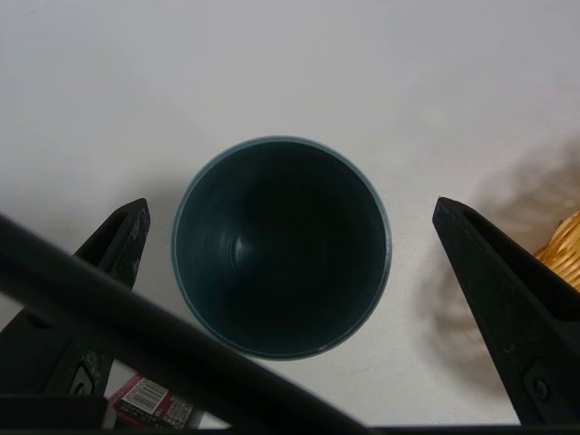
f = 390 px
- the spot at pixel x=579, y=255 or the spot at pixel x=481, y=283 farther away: The spot at pixel x=579, y=255
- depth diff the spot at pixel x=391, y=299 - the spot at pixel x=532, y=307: 148 mm
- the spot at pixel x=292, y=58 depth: 247 mm
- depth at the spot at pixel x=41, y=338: 66 mm
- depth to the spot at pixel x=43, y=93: 233 mm
